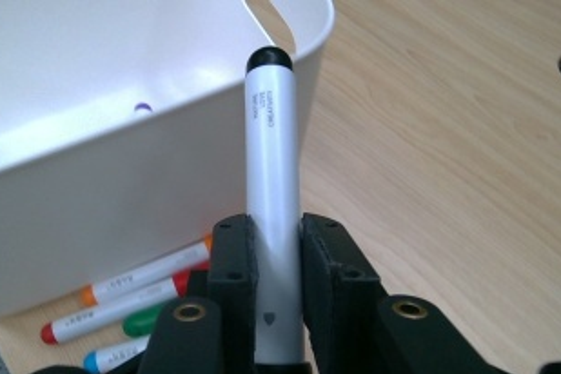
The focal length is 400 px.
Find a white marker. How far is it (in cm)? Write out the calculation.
Position in the image: (269, 82)
Edges: (247, 206), (298, 205)
Size in the image = sqrt((298 - 247)^2 + (206 - 205)^2) = 51 px
Real size ≈ 1.4 cm
Distance from the camera = focal length * real size / size in the image = 400 * 1.4 / 51 = 11.0 cm
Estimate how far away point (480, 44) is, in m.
0.37
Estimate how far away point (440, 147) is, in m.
0.32
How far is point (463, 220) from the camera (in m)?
0.29
